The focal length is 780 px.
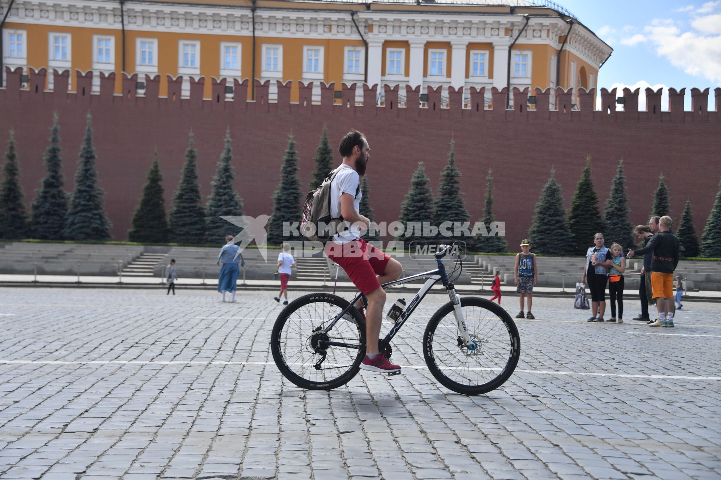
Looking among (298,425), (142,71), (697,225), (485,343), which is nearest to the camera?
(298,425)

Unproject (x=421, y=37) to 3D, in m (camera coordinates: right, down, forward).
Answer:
(3.21, -10.61, 40.78)

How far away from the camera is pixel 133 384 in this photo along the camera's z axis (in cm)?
496

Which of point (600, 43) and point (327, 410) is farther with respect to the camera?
point (600, 43)

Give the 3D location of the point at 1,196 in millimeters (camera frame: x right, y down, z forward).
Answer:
(-14472, -1765, 31422)

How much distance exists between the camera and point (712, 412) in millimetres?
4391

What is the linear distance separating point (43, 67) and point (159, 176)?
753 cm

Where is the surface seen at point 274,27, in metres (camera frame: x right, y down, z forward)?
(-4.55, -11.25, 41.12)

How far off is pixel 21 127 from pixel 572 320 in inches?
1142

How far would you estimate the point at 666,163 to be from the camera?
34.4 meters

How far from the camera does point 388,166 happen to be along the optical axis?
34.6m

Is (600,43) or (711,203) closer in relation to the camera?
(711,203)

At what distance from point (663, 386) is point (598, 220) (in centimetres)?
2879

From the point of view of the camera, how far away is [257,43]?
4116 centimetres

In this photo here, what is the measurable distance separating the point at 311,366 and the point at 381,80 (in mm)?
37524

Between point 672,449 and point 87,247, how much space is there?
1134 inches

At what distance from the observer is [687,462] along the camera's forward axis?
3289mm

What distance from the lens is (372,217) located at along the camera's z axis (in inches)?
1334

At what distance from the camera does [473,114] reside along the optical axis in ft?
114

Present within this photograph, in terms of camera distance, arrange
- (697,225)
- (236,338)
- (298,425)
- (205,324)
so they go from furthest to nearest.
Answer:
(697,225) > (205,324) > (236,338) > (298,425)

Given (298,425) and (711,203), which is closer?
(298,425)

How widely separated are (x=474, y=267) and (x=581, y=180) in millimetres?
7908

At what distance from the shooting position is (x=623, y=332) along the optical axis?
31.3 feet
